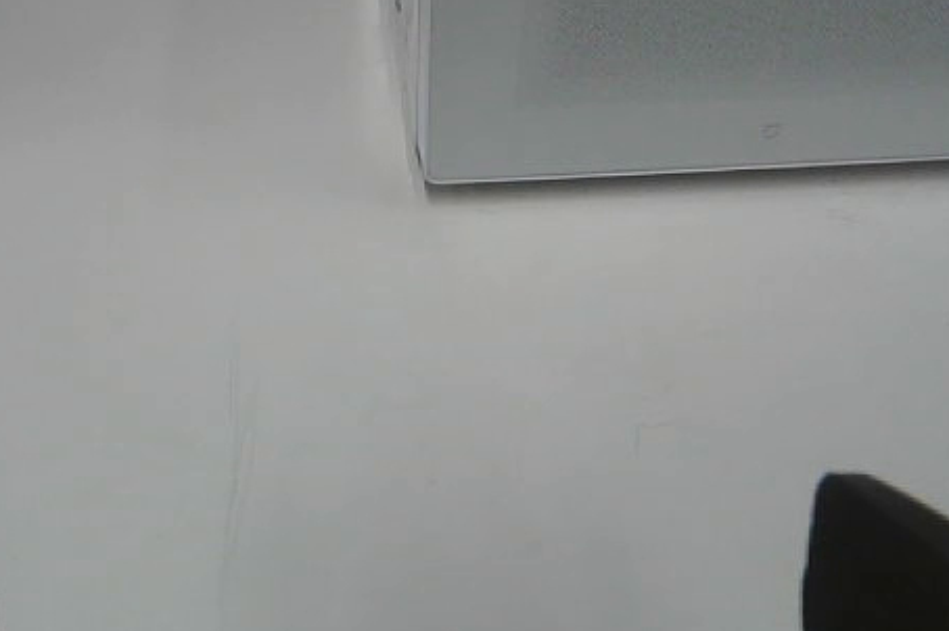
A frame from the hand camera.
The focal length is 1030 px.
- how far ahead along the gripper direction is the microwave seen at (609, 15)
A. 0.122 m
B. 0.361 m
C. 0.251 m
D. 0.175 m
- B. 0.361 m
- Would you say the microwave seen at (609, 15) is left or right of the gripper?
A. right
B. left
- A. right
